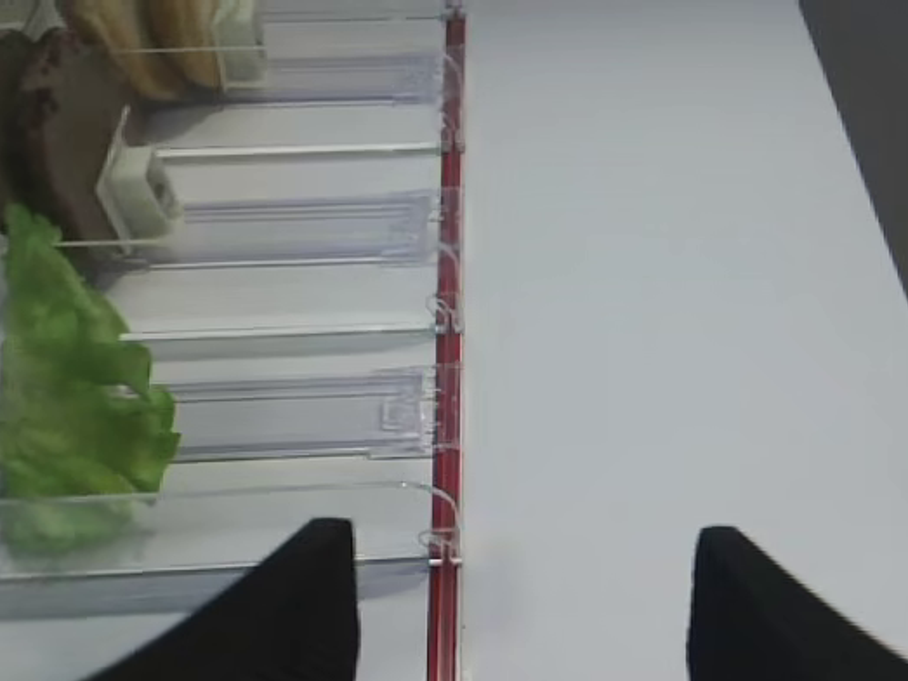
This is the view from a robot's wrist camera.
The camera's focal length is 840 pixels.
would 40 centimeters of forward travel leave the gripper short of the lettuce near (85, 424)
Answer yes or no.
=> no
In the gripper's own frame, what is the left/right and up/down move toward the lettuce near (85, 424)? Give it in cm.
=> Move 14.5 centimeters left and 4.5 centimeters down.
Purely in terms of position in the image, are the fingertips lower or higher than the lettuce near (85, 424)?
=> In the image, the fingertips appear lower than the lettuce near (85, 424).
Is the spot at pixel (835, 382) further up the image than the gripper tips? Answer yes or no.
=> Yes.
